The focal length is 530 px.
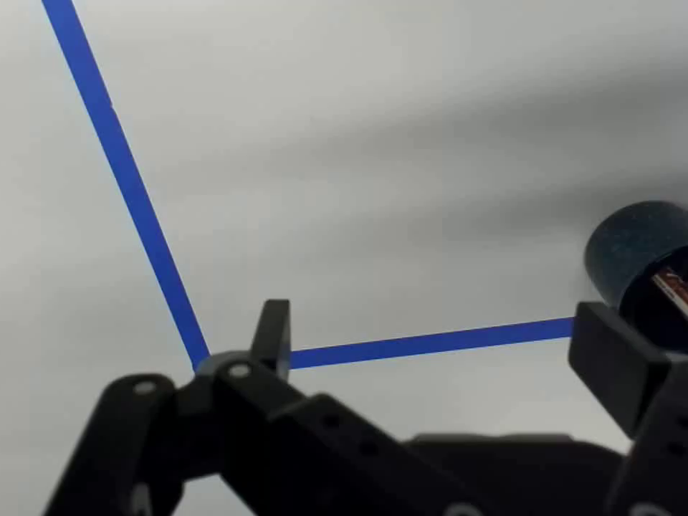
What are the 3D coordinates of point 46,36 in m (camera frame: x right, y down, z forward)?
(-0.231, -0.172, 0.404)

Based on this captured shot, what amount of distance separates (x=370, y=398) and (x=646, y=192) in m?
0.329

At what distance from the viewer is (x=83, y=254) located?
50.0cm

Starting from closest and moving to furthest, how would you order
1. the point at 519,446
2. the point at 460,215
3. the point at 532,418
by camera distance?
the point at 519,446, the point at 460,215, the point at 532,418

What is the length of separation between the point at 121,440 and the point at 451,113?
0.380 metres

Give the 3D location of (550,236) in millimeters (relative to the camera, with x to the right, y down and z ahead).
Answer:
(182, -19, 468)

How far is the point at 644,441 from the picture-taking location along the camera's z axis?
0.088 metres

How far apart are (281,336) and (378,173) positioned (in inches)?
13.01

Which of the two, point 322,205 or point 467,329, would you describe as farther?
point 467,329

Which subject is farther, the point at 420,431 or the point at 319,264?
the point at 420,431

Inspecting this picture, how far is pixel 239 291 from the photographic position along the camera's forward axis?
512 mm

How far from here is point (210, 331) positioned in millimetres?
538

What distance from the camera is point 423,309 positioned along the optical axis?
0.514 m

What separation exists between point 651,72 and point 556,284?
0.190 metres

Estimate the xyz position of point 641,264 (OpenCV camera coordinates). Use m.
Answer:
(0.220, 0.005, 0.395)

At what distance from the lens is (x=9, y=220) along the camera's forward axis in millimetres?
485

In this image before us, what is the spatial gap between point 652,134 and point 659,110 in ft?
0.062

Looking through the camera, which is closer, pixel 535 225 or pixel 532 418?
pixel 535 225

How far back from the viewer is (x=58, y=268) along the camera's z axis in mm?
509

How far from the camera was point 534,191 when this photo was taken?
0.448 metres

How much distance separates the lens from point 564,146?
0.428m

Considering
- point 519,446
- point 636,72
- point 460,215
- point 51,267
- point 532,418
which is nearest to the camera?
point 519,446

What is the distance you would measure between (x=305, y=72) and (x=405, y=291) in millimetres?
219
